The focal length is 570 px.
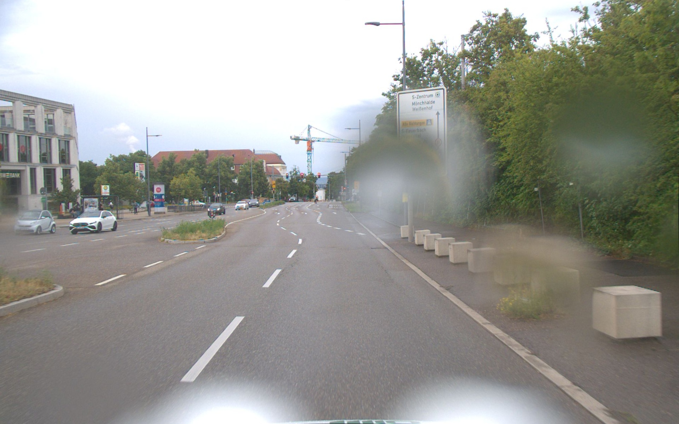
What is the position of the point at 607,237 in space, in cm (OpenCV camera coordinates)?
(677, 72, 1476)

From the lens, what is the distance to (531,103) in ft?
59.0

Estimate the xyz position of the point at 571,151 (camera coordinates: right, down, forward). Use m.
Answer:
(7.49, -1.82, 18.88)

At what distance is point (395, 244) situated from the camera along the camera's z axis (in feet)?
67.0

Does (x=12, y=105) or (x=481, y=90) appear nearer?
(x=481, y=90)

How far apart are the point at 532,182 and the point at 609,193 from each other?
3.64 metres

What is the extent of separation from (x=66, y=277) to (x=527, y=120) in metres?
13.9

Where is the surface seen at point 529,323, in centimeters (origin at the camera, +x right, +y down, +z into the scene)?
(232, 137, 717)

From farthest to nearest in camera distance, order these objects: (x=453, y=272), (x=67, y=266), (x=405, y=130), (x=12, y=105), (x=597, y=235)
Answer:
(x=12, y=105)
(x=405, y=130)
(x=597, y=235)
(x=67, y=266)
(x=453, y=272)

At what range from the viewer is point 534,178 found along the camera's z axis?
65.3 feet

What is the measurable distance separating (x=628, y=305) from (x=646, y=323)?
29 cm

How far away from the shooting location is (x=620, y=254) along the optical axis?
13.4 metres

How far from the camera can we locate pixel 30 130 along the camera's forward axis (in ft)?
248

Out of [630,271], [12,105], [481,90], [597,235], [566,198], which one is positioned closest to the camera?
[630,271]

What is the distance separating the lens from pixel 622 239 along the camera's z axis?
14.0m

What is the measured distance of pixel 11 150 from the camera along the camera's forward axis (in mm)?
71708

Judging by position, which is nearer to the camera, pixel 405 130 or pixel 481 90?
pixel 405 130

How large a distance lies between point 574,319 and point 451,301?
2.30m

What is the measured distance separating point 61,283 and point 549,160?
13378 millimetres

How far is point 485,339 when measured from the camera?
6.49 metres

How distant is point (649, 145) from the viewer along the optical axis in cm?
1214

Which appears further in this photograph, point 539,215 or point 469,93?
point 469,93

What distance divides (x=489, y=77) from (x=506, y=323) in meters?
16.7
